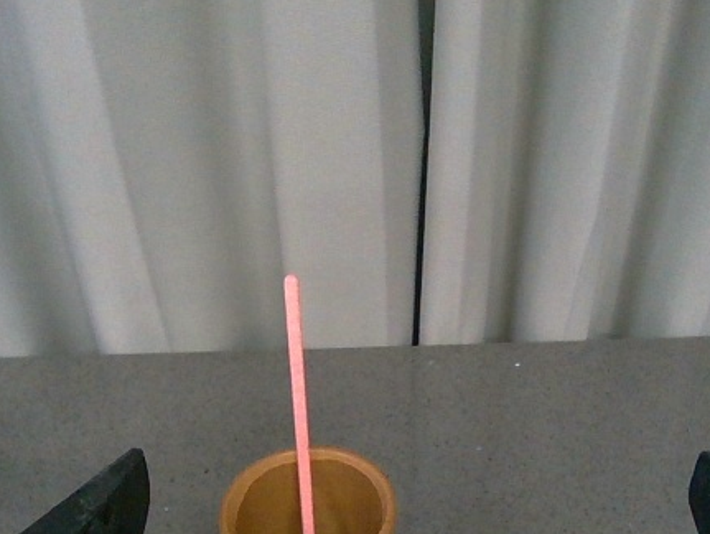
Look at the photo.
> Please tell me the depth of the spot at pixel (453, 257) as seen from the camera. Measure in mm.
I'd estimate 618 millimeters.
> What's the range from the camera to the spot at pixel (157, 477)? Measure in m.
Its depth is about 0.493 meters.
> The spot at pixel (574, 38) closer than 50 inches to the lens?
Yes
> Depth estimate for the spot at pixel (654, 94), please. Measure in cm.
Estimated at 59.3 centimeters.
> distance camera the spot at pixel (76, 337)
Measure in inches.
27.3 inches or so.
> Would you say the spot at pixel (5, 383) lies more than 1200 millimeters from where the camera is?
No
